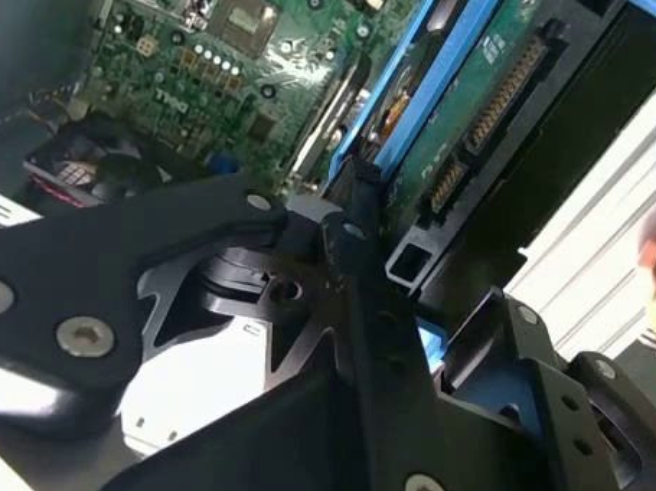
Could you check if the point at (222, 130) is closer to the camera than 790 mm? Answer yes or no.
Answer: Yes
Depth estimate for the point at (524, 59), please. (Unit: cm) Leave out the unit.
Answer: 11.1
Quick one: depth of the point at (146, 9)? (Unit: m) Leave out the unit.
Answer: 0.416
